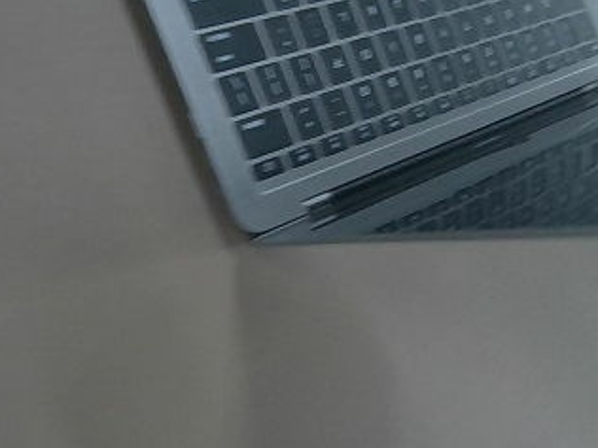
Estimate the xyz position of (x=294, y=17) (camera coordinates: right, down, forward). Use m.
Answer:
(-0.002, -0.088, 0.381)

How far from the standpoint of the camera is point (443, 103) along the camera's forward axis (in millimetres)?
425

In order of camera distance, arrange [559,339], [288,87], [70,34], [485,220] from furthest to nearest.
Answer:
[559,339], [288,87], [70,34], [485,220]

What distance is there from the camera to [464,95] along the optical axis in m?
0.437

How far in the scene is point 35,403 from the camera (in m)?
0.280

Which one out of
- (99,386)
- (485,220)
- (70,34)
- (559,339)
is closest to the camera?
(485,220)

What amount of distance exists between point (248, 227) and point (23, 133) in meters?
0.091

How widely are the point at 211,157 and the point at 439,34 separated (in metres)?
0.157

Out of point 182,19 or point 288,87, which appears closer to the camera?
point 182,19

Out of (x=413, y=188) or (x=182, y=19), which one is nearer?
(x=182, y=19)

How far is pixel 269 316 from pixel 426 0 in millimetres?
187

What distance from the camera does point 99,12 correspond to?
13.11 inches

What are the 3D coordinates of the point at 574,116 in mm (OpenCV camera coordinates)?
(139, -54, 455)

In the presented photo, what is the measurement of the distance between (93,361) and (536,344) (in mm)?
234

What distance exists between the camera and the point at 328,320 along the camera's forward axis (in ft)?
1.188

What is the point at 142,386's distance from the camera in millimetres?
305

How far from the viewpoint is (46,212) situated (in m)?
0.299

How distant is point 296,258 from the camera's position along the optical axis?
1.182 ft

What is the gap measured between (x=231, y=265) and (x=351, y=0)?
5.60 inches

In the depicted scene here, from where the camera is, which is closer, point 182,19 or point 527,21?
point 182,19

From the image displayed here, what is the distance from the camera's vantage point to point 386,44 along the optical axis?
41.1 cm

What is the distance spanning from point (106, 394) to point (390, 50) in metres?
0.210

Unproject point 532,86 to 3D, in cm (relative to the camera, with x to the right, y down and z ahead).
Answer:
(12.2, -7.2, 47.2)
